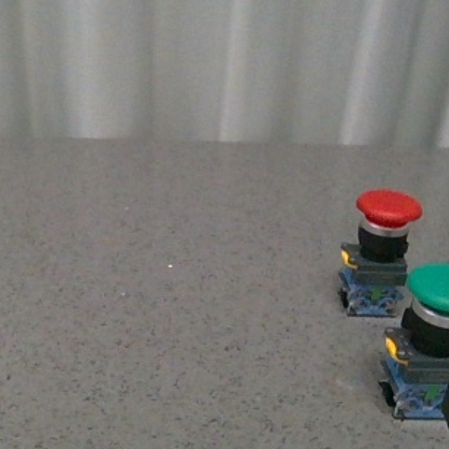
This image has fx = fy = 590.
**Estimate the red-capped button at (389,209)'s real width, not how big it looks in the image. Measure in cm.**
3.6

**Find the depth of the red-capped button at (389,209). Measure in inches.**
13.8

